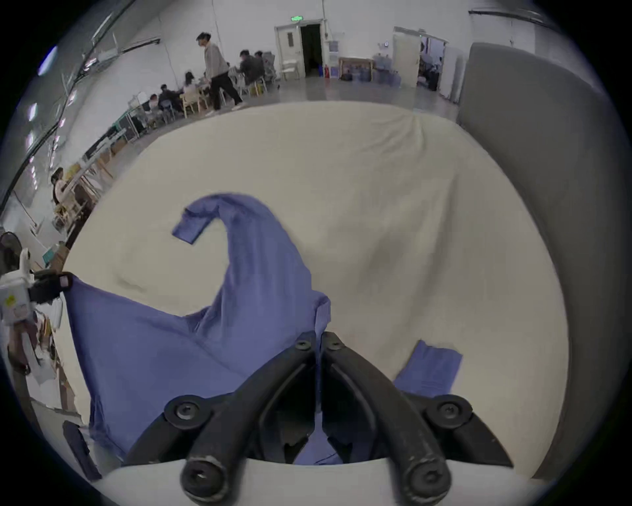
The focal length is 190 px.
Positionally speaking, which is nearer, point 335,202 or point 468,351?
point 468,351

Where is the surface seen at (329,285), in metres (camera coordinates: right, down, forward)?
(0.020, 0.046, 0.265)

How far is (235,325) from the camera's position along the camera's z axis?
0.224m

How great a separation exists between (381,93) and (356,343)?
15.557 ft

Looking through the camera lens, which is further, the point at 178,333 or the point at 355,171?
the point at 355,171

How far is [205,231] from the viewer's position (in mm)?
342

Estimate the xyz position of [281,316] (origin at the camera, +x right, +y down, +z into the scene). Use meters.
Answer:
(-0.043, 0.080, 0.225)

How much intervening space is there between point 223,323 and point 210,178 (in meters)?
0.420

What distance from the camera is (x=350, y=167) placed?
0.411 m

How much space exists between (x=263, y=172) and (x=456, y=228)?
45.3 centimetres

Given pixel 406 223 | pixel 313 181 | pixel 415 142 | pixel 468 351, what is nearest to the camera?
pixel 468 351

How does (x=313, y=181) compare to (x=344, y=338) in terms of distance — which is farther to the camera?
(x=313, y=181)

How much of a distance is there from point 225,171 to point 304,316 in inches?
17.94

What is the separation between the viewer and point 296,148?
48.2cm

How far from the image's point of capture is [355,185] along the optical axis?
37.4 centimetres

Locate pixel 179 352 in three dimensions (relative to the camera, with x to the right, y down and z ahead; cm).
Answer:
(-20.2, 14.7, 20.3)

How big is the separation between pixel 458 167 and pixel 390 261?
42.8cm

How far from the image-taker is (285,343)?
0.206 m

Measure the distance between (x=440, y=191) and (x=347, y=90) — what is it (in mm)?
4333

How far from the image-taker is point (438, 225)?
30.8cm

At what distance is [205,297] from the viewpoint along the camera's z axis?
0.871ft

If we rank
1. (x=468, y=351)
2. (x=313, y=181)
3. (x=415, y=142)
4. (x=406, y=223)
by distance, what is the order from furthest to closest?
(x=415, y=142) → (x=313, y=181) → (x=406, y=223) → (x=468, y=351)

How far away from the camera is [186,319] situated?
0.768 feet
